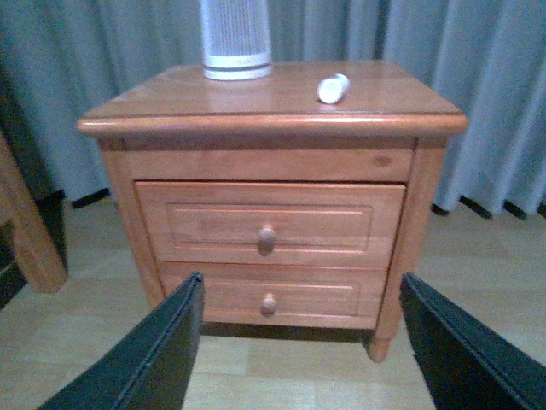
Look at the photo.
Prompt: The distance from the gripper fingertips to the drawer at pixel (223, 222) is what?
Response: About 42cm

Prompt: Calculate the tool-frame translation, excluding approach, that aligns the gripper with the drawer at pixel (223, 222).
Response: Left by 8cm, then down by 20cm

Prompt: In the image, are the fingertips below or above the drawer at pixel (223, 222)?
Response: Below

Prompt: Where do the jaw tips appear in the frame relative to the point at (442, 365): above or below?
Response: Above

